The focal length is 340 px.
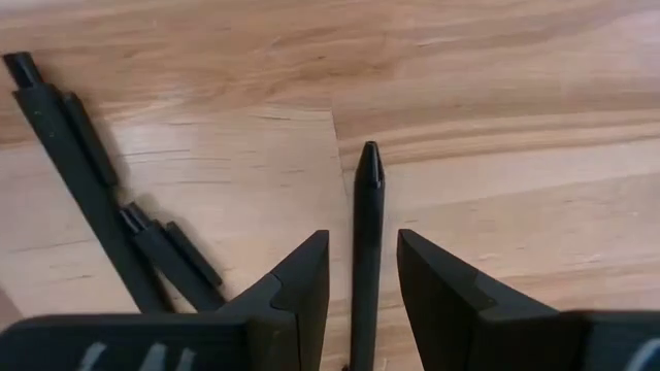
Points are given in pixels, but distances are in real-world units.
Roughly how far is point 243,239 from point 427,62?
0.085m

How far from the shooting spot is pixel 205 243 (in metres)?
0.121

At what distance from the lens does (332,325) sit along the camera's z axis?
0.452ft

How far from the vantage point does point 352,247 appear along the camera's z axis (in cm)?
12.2

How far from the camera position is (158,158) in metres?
0.108

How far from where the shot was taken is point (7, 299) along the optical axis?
0.429ft

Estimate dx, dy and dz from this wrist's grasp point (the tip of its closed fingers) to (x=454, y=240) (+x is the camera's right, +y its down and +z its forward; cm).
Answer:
(3.2, 0.1, 1.2)

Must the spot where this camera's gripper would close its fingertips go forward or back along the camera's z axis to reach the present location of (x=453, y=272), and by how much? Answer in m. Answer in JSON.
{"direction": "back", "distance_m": 0.034}

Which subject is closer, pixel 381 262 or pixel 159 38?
pixel 159 38

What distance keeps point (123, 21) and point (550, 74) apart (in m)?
0.124

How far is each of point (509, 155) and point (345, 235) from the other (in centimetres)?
6.1

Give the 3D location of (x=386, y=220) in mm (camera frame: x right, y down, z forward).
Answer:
(18, 12, 118)

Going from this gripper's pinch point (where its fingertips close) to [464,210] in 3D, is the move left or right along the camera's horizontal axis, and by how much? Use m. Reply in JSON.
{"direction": "right", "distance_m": 0.034}

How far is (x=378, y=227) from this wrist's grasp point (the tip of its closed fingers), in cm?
1.0

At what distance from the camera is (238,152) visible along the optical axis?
108 millimetres

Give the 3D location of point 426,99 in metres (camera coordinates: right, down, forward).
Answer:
(0.027, -0.026, 0.101)

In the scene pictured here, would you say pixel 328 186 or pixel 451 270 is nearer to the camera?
pixel 451 270

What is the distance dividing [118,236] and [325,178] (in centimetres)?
7.4

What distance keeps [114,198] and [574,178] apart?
15.6cm

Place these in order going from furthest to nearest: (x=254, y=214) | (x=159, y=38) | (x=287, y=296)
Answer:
(x=254, y=214), (x=159, y=38), (x=287, y=296)

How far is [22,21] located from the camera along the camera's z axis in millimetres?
92

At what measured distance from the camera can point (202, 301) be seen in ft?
0.405

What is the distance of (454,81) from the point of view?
99 millimetres

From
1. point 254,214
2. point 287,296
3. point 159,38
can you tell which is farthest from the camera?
point 254,214

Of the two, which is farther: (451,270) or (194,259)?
(194,259)

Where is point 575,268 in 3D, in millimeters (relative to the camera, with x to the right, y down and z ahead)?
(92, 32, 127)

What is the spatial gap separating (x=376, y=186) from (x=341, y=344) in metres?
0.076
